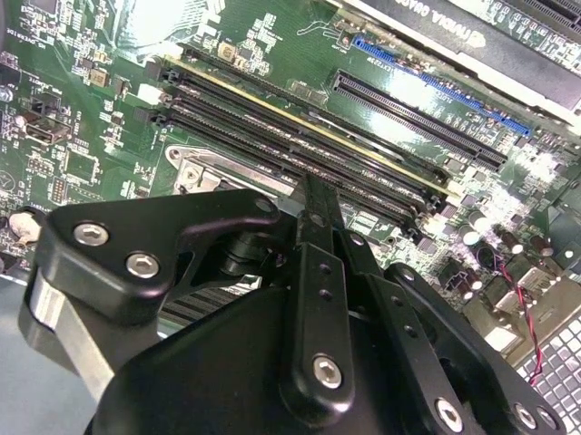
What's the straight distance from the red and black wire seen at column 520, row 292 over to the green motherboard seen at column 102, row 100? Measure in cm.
Best guess: 24.6 cm.

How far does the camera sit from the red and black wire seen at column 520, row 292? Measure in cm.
Roughly 19.9 cm.

